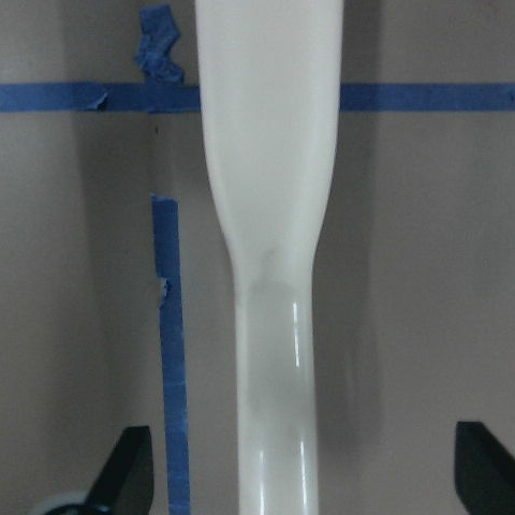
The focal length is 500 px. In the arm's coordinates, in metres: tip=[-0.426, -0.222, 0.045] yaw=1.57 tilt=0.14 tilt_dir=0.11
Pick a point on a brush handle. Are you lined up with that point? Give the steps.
Brush handle: at (276, 402)
Where the gripper would land: (300, 437)
Offset right in the picture: about -0.008 m
Offset up in the picture: about 0.015 m
Picture right, in the arm's axes = (cos(yaw), sin(yaw)) = (cos(1.57), sin(1.57)) = (0.001, 1.000)
Picture up, in the arm's axes = (-sin(yaw), cos(yaw)) = (-1.000, 0.001)
Move = offset right * picture right + offset up * picture up = -0.008 * (0.001, 1.000) + 0.015 * (-1.000, 0.001) = (-0.015, -0.008) m
Target = tip + move = (-0.426, -0.222) + (-0.015, -0.008) = (-0.441, -0.230) m
Distance to move = sqrt((-0.015)^2 + (-0.008)^2) = 0.017 m
Lined up (within 0.02 m)? 0.017 < 0.02, so yes
